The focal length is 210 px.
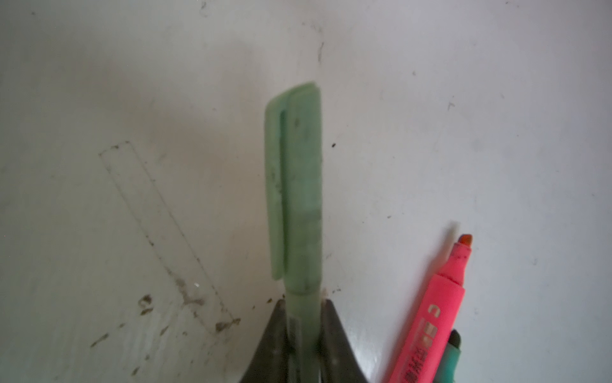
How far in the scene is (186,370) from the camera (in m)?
0.09

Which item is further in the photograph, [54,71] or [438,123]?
[438,123]

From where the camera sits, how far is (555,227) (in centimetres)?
13.8

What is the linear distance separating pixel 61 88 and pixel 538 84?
10.08 inches

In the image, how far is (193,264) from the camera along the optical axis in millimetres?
90

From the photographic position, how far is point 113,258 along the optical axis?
0.275 feet

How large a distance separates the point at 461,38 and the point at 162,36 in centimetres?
16.0

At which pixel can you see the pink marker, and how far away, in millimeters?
(436, 315), 103 millimeters

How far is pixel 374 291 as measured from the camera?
0.354ft

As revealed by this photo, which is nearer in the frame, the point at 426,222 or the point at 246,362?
the point at 246,362

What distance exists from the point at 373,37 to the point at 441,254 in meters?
0.12

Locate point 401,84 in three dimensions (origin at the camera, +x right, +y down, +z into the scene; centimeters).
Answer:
(5.2, -5.4, 11.6)

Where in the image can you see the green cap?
(298,182)

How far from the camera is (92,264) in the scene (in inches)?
3.24

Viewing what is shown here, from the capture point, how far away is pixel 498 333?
124 mm

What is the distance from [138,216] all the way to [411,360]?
0.14 metres

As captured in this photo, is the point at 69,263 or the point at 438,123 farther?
the point at 438,123

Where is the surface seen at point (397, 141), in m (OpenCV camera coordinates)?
(0.049, -0.025, 0.114)

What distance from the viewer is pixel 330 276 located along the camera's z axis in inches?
4.06

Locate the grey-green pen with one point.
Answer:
(302,317)
